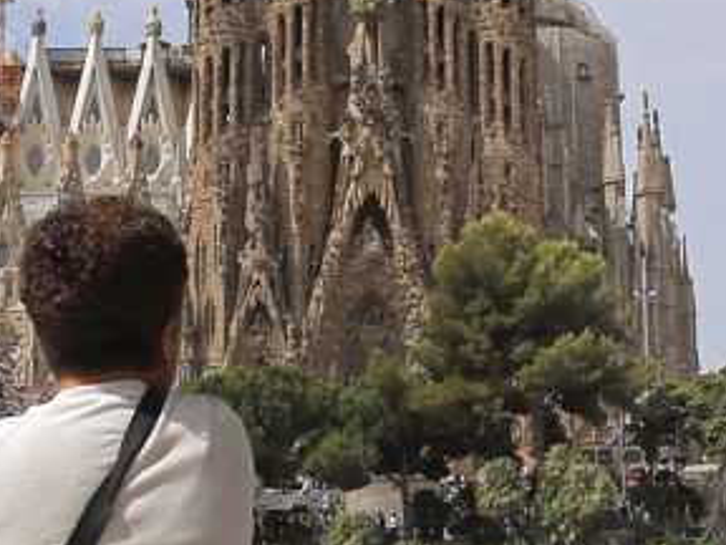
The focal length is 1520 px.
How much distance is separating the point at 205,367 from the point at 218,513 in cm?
4603

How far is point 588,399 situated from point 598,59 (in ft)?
112

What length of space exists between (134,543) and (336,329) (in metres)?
45.1

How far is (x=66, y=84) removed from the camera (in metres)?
74.6

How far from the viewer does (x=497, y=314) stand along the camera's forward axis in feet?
113

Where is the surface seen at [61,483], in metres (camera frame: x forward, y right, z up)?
(1.92, -0.39, -0.27)

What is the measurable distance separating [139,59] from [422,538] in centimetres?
4658

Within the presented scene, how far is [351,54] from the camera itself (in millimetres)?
48128

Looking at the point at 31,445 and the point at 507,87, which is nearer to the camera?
the point at 31,445

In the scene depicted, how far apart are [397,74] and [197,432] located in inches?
1902

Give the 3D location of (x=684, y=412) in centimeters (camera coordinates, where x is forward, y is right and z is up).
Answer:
(4307, 862, -378)

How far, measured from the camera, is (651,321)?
64.6 metres

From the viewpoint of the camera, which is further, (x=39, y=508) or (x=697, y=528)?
(x=697, y=528)

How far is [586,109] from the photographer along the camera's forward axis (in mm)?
64299

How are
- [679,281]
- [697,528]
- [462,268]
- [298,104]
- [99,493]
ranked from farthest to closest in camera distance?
[679,281]
[298,104]
[462,268]
[697,528]
[99,493]

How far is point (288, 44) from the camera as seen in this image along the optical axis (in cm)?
4906

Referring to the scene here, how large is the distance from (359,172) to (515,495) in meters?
19.4

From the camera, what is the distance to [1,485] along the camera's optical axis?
193 centimetres

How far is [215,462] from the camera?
201cm

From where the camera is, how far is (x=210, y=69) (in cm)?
5109

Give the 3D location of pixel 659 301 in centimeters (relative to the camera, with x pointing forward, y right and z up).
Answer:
(6503, 1205, -116)

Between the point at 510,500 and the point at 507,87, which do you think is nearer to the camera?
the point at 510,500

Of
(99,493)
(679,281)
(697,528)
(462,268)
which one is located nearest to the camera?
(99,493)
